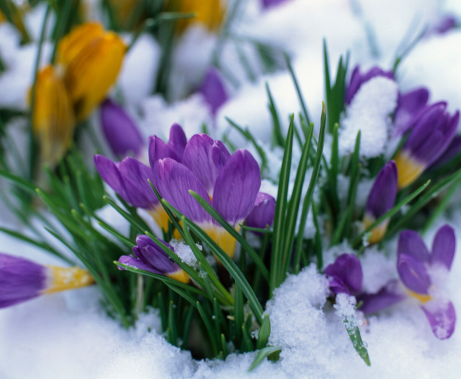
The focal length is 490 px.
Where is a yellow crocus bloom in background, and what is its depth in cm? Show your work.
Location: (52, 116)
Endpoints: (49, 65), (55, 162)
Apparent span = sqrt((55 - 49)^2 + (162 - 65)^2) = 97 px
Physical span: about 5.3 cm
Depth = focal length * physical span / apparent span = 490 * 5.3 / 97 = 26.8 cm
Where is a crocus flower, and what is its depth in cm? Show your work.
Location: (208, 184)
Endpoints: (151, 142), (249, 212)
Apparent span = sqrt((249 - 151)^2 + (212 - 142)^2) = 120 px
Physical span: about 4.0 cm
Depth = focal length * physical span / apparent span = 490 * 4.0 / 120 = 16.3 cm
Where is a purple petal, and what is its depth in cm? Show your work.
Location: (237, 187)
Endpoints: (229, 222), (245, 150)
Apparent span = sqrt((245 - 229)^2 + (222 - 150)^2) = 74 px
Physical span: about 2.4 cm
Depth = focal length * physical span / apparent span = 490 * 2.4 / 74 = 15.9 cm
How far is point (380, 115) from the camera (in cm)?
21.2
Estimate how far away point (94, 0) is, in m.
0.326
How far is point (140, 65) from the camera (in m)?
0.321
